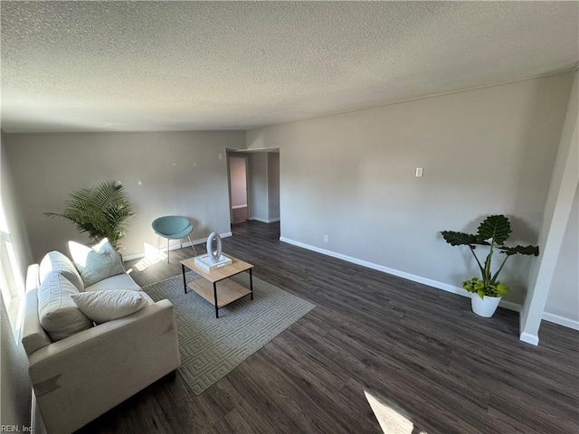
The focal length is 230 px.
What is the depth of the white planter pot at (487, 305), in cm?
258.8
